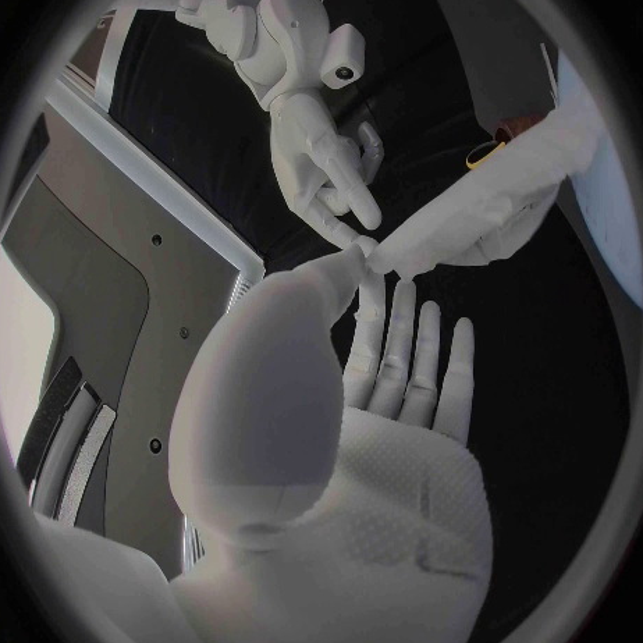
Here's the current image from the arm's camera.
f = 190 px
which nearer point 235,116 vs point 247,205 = point 235,116
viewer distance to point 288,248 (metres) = 1.26
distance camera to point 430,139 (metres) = 0.63
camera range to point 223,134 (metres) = 0.83
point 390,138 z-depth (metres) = 0.72
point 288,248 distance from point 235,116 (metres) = 0.76
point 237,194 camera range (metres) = 1.10
